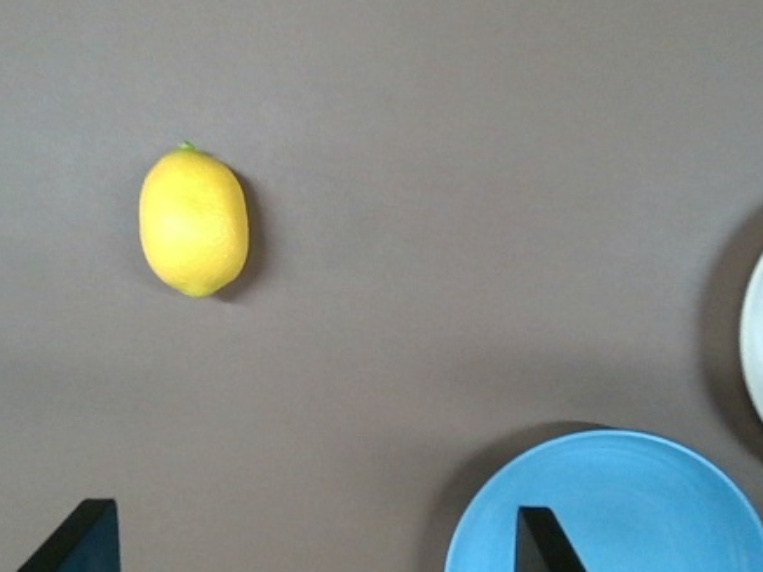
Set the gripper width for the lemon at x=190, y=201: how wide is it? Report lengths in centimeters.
~5.9 cm.
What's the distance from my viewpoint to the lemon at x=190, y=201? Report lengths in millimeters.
~374 mm.
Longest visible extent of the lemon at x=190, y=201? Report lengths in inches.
~3.4 in.
